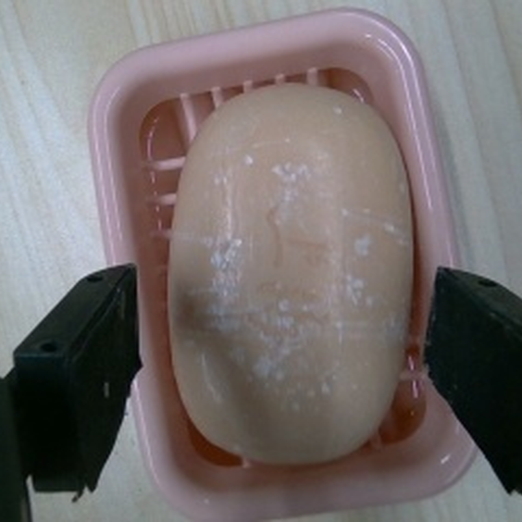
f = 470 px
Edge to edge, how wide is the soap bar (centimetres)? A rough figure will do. 5 cm.
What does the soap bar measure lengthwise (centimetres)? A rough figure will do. 8 cm.
